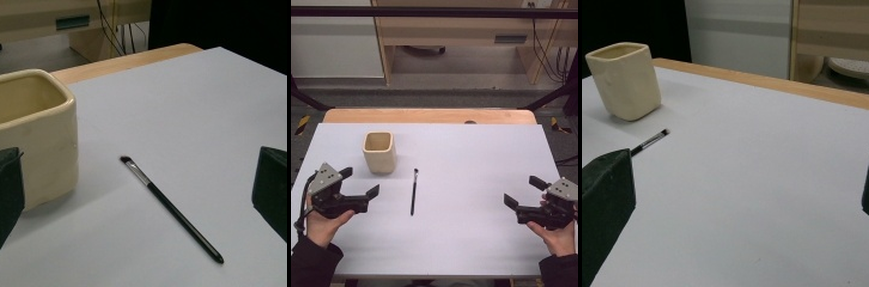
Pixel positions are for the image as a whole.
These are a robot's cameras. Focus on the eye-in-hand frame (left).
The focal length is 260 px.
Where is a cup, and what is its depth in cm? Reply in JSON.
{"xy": [22, 131], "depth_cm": 19.0}
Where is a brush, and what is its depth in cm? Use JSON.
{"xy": [171, 209], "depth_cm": 25.9}
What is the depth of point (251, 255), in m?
0.23
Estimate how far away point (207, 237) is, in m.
0.24
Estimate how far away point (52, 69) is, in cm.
180.8
